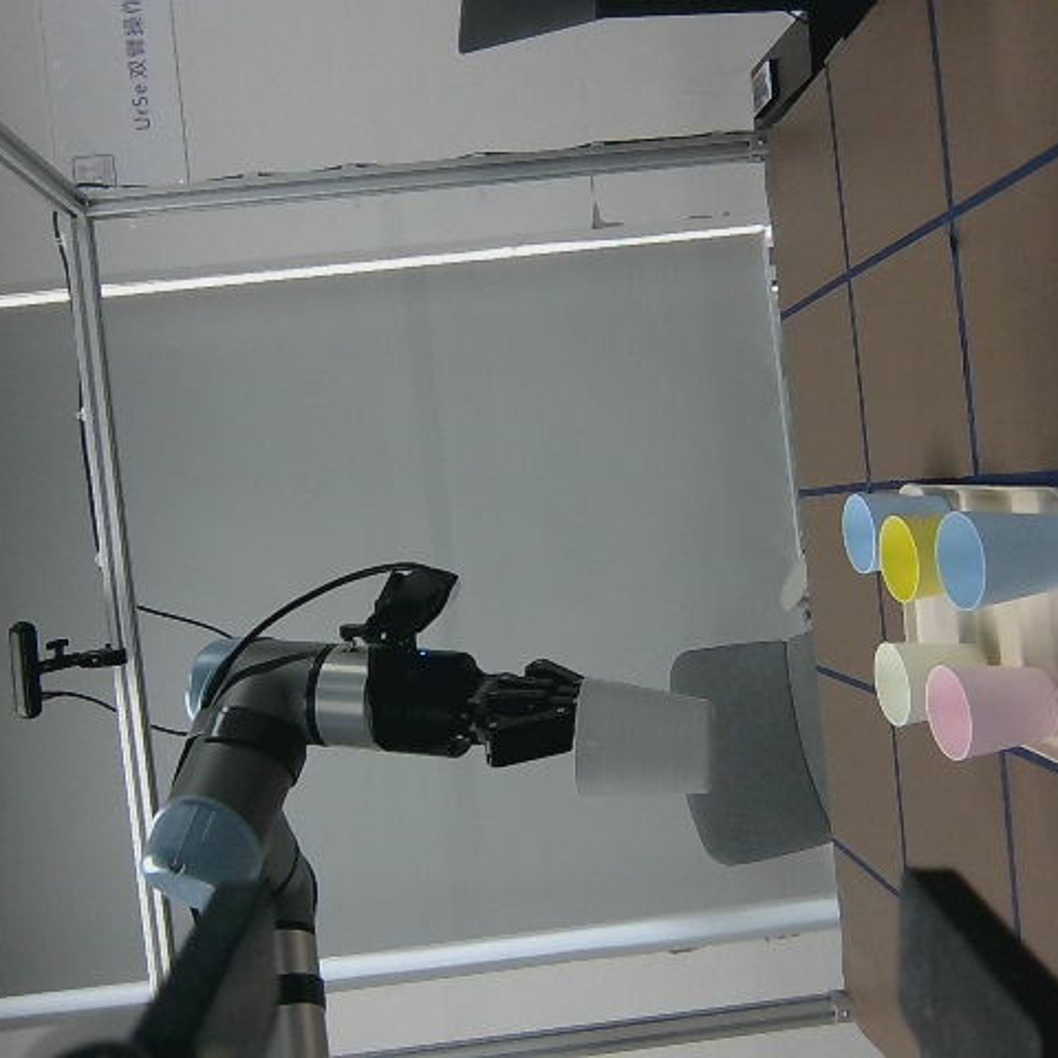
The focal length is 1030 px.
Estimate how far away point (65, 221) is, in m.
1.305
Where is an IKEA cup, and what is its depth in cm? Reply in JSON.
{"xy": [981, 710], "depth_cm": 80.2}
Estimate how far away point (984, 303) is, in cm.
87.4
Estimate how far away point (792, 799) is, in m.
1.970
